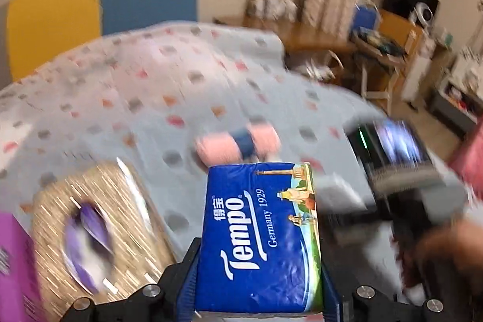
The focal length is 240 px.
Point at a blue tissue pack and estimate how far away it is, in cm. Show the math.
Position in the image: (260, 259)
Opposite edges: (201, 238), (318, 238)
Apparent size = 318 - 201 = 117 px
True size: about 5.1 cm
Depth = focal length * true size / apparent size = 240 * 5.1 / 117 = 10.5 cm
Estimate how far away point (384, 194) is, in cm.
19.7
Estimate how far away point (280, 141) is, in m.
0.438
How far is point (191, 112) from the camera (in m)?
0.444
